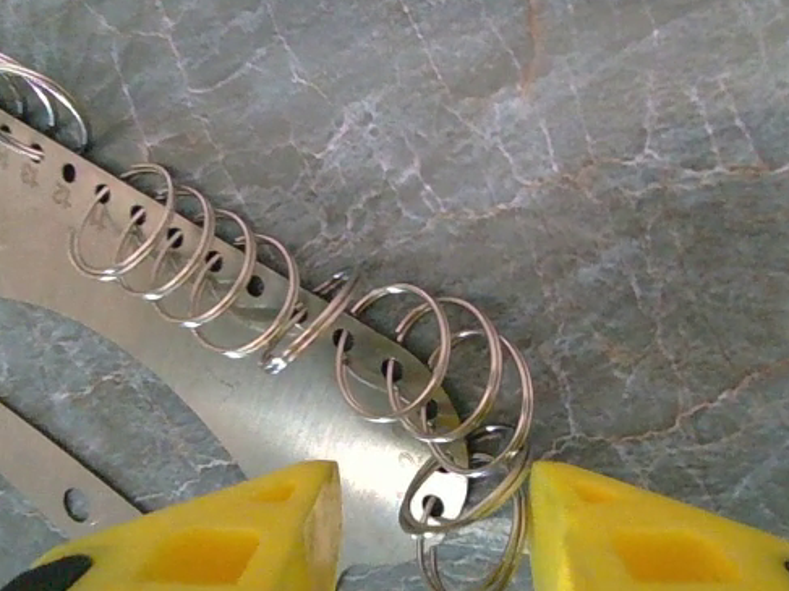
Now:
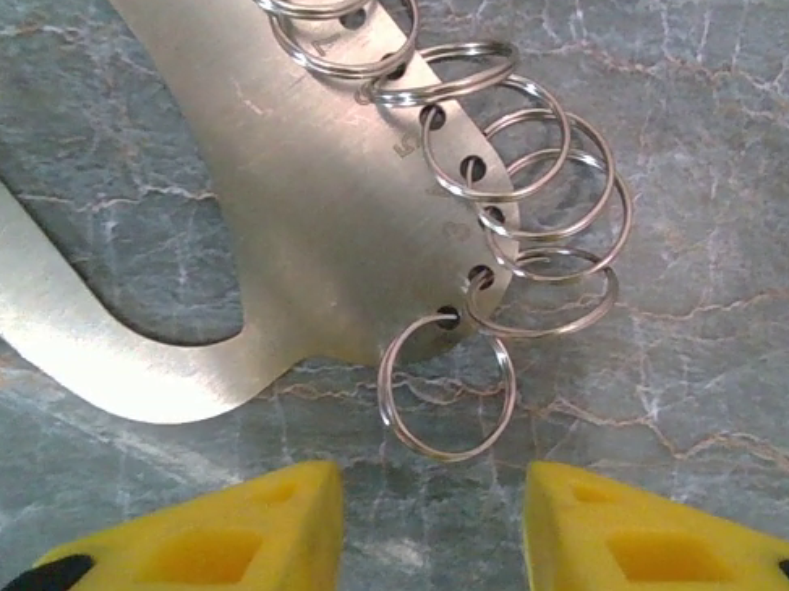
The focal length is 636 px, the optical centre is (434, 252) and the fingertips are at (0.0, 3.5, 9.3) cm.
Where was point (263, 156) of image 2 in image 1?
[249, 420]
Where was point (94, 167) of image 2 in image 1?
[165, 464]
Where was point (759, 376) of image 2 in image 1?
out of view
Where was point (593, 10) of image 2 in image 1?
[437, 177]
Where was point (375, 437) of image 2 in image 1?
out of view
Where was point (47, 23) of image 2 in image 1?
[103, 375]
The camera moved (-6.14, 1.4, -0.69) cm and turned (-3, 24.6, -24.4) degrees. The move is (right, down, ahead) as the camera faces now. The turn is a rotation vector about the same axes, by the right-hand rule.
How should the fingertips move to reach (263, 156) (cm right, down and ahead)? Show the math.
Same point in image 1: (249, 420)
Lens distortion: small
With the camera's turn undone = (249, 420) rotated by (3, -24.6, 24.4) degrees = (-171, 243)
Parallax in x = -171 - 263 = -434 px
Pixels from centre = -171 - 434 = -605 px
Depth = (focal length * move right - pixels from centre * move ahead) / parallax = (636 * (-6.14) - (-605) * (-0.69)) / (-434) = (-3905.04 - 417.45) / (-434) = -4322.49 / (-434) = 10.0 cm
Right of the camera = (x - centre x) * depth / focal length = (263 - 434) * 10.0 / 636 = -2.7 cm
Down from the camera = (y - centre y) * depth / focal length = (156 - 252) * 10.0 / 636 = -1.5 cm
From the fingertips = (right, down, depth) - fingertips = (-2.7, -1.5, 10.0) - (0.0, 3.5, 9.3) = (-2.7, -5.0, 0.7) cm
Would closing now pinch that exact spot? no
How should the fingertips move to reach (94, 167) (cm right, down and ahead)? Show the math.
Same point in image 1: (165, 464)
Lens distortion: small
With the camera's turn undone = (165, 464) rotated by (3, -24.6, 24.4) degrees = (-340, 253)
Parallax in x = -340 - 94 = -434 px
Pixels from centre = -340 - 434 = -774 px
Depth = (focal length * move right - pixels from centre * move ahead) / parallax = (636 * (-6.14) - (-774) * (-0.69)) / (-434) = (-3905.04 - 534.06) / (-434) = -4439.1 / (-434) = 10.2 cm
Right of the camera = (x - centre x) * depth / focal length = (94 - 434) * 10.2 / 636 = -5.5 cm
Down from the camera = (y - centre y) * depth / focal length = (167 - 252) * 10.2 / 636 = -1.4 cm
From the fingertips = (right, down, depth) - fingertips = (-5.5, -1.4, 10.2) - (0.0, 3.5, 9.3) = (-5.5, -4.9, 0.9) cm
Would closing now pinch that exact spot? no
